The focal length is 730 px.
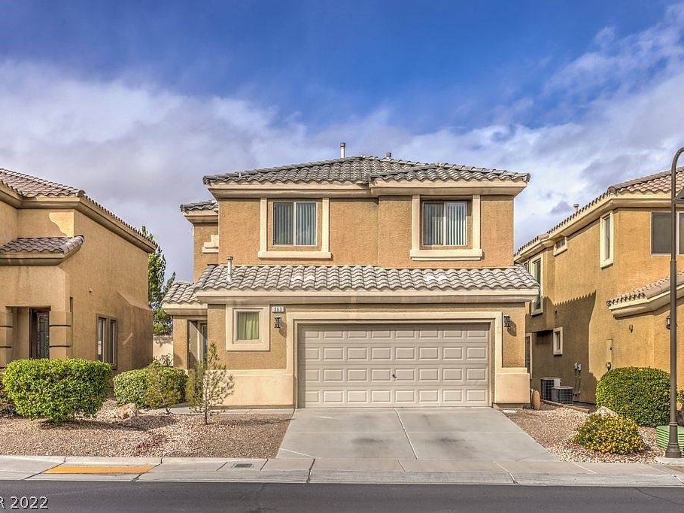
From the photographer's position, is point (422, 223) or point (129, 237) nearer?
point (422, 223)

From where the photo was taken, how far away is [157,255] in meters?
44.2

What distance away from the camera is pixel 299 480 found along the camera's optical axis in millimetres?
11886

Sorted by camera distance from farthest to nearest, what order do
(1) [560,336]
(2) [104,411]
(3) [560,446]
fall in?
(1) [560,336]
(2) [104,411]
(3) [560,446]

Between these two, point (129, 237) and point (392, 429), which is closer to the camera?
point (392, 429)

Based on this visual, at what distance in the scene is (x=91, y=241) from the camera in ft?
80.3

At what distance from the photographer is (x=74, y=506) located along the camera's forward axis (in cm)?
987

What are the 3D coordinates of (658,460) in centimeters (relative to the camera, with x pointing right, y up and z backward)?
(595, -385, -1364)

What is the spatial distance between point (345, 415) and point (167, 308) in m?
6.90

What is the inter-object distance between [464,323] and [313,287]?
4.13 meters

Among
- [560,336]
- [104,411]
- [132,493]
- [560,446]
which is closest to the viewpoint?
[132,493]

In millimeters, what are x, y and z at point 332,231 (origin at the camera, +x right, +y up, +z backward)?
(-258, 727, -21089)

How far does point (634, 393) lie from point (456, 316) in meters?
4.81

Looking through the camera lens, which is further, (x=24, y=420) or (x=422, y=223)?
(x=422, y=223)

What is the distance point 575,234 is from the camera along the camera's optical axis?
990 inches

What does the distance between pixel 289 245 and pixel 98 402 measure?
725 centimetres

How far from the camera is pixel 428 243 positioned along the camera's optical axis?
68.4 ft

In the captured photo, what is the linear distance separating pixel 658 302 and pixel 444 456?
7.73m

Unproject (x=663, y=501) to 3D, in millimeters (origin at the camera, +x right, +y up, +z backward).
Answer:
(4697, -3580, -10594)

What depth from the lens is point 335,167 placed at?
23.2 metres

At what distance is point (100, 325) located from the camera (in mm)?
25536

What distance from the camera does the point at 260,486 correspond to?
37.5 ft

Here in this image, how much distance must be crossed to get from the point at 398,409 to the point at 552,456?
5.70m
